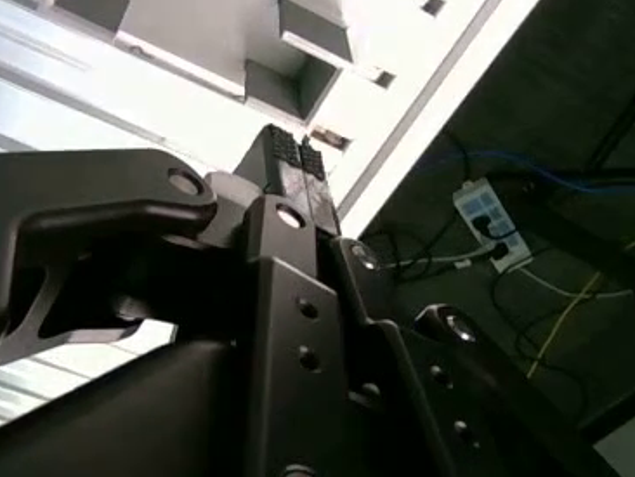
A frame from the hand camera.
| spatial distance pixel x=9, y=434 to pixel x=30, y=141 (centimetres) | 32.5 |
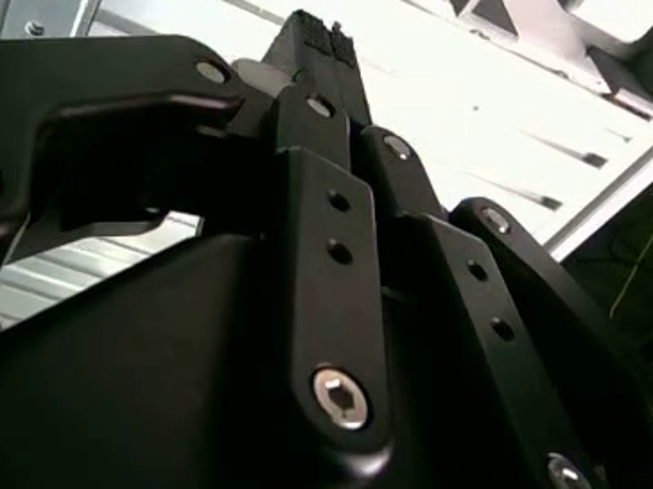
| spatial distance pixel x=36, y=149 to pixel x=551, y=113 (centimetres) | 37.5 |
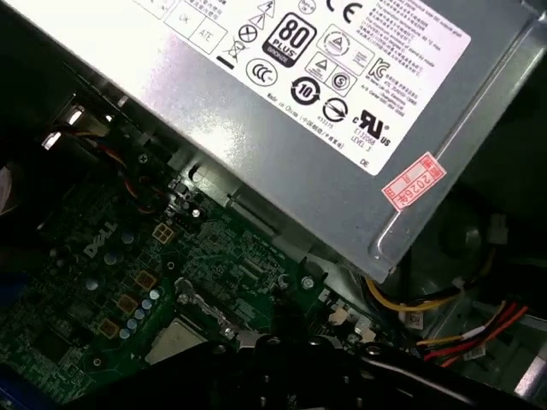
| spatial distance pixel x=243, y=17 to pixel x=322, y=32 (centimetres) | 1.9 |
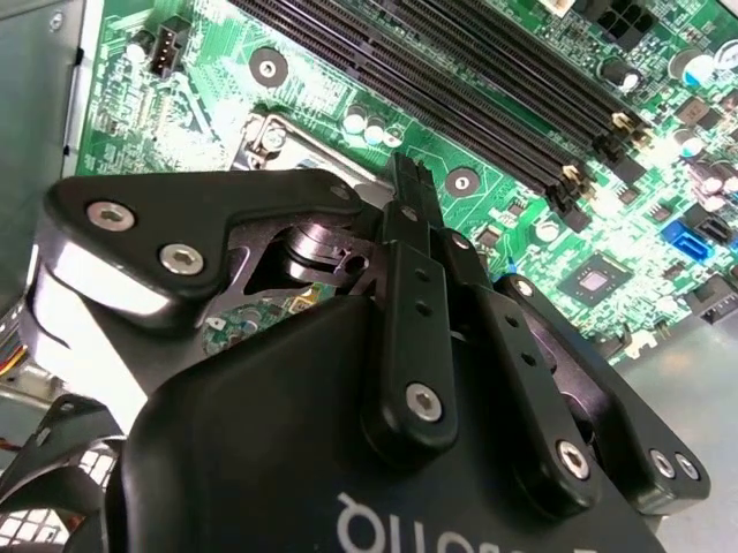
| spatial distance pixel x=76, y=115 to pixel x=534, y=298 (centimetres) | 16.8 |
